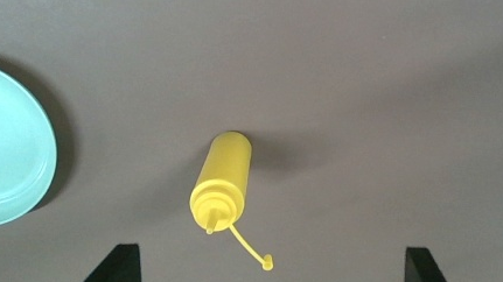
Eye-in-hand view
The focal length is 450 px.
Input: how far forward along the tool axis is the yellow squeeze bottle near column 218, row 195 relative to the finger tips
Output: 22.2 cm.
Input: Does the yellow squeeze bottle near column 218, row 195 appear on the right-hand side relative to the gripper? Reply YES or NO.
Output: NO
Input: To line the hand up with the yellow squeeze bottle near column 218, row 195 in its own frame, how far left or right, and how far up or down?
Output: Left 6.2 cm / down 5.5 cm.
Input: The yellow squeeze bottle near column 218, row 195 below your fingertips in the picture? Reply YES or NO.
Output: NO.
